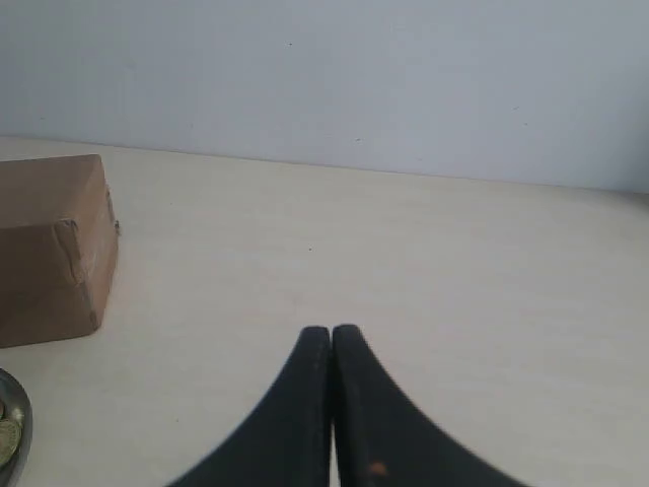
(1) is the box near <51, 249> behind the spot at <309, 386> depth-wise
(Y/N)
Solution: Y
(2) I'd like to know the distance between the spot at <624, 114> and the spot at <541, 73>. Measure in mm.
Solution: 110 mm
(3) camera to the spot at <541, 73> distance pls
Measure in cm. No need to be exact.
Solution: 59 cm
